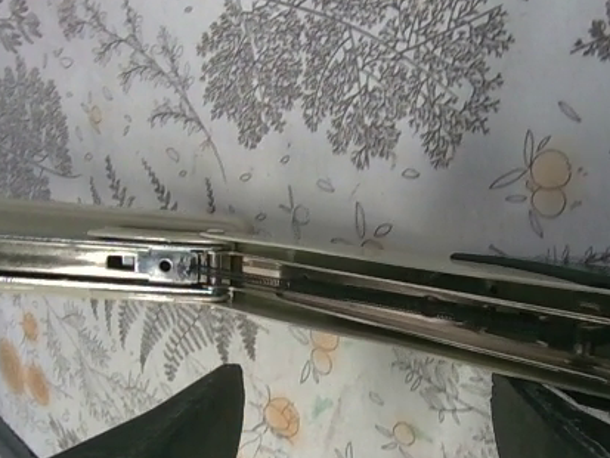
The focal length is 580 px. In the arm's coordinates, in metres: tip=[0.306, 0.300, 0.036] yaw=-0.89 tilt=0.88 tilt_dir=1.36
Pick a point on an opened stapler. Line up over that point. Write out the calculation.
Opened stapler: at (336, 279)
Going straight down, the gripper lands at: (433, 351)
Offset right in the picture ≈ -0.012 m
Offset up in the picture ≈ 0.025 m
Picture right, in the arm's axes = (cos(yaw), sin(yaw)) = (cos(-0.89), sin(-0.89)) = (0.629, -0.777)
Picture up, in the arm's axes = (-sin(yaw), cos(yaw)) = (0.777, 0.629)
Move = offset right * picture right + offset up * picture up = -0.012 * (0.629, -0.777) + 0.025 * (0.777, 0.629) = (0.012, 0.025) m
Target = tip + move = (0.306, 0.300) + (0.012, 0.025) = (0.318, 0.325) m
Distance to move = sqrt(0.012^2 + 0.025^2) = 0.028 m
Lined up to begin with (within 0.02 m)? 0.028 >= 0.02, so no
